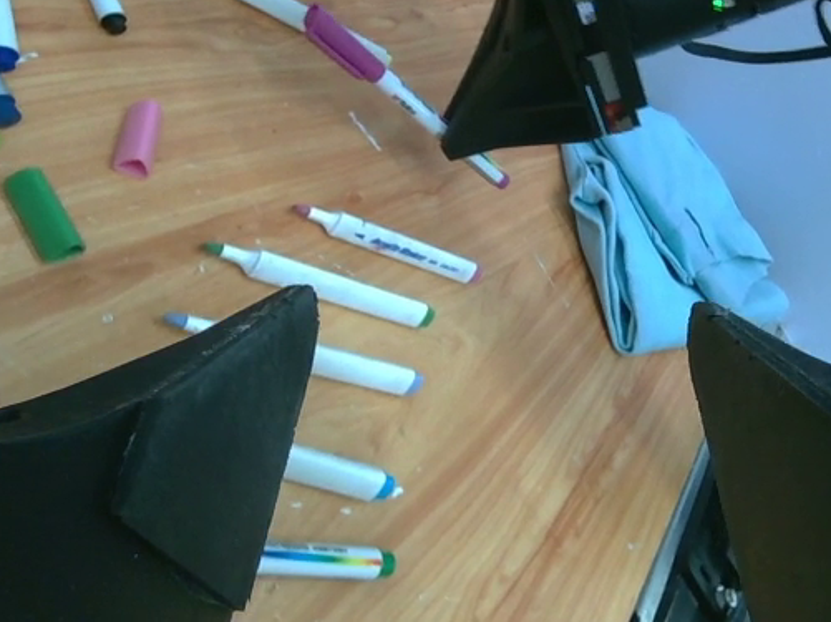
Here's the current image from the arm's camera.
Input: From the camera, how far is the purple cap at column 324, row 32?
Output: approx. 0.35 m
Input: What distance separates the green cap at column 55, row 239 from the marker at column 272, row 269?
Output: approx. 0.08 m
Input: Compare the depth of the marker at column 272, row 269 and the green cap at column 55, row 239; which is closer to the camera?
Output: the green cap
